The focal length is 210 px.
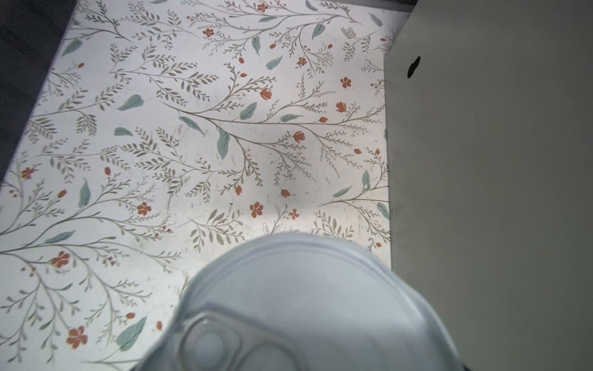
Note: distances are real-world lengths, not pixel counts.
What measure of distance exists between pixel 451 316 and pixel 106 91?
1.432 feet

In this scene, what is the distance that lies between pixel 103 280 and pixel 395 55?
43.1cm

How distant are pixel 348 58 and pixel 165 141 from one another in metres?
0.280

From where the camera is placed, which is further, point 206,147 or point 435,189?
point 206,147

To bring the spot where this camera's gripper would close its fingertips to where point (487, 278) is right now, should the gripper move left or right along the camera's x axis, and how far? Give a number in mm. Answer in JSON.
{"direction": "right", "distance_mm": 123}

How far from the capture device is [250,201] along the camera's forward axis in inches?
9.89

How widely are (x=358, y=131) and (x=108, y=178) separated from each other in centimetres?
31.5

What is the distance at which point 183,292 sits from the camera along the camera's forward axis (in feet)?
0.726

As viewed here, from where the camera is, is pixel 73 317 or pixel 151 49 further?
pixel 151 49

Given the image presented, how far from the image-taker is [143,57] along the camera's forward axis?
28.7 centimetres

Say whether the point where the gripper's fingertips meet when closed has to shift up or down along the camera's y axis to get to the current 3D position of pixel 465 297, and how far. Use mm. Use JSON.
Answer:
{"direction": "down", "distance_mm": 23}

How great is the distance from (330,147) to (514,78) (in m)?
0.174

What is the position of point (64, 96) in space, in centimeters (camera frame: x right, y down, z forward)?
(-29.7, -10.6, 26.4)

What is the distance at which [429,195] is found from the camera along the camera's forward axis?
19.4 centimetres

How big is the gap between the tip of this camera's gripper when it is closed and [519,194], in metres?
0.139

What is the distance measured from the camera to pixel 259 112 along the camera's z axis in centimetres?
28.1

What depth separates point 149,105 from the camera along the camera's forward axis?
27.1 cm

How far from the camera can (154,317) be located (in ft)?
0.705

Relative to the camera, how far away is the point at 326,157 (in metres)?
0.273

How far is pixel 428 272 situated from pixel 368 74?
0.260m

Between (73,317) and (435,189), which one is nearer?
(435,189)

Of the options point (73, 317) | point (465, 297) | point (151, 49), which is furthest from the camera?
point (151, 49)

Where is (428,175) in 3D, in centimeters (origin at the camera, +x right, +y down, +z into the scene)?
(12.5, -0.9, 19.6)

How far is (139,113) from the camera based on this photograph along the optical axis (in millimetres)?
267

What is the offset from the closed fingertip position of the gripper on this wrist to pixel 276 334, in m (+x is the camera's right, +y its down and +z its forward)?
(-0.015, 0.060, 0.073)

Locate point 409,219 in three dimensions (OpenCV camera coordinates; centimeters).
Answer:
(12.0, 3.3, 22.1)

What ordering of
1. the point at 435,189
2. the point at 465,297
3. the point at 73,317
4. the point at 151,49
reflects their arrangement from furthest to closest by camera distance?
the point at 151,49
the point at 73,317
the point at 435,189
the point at 465,297
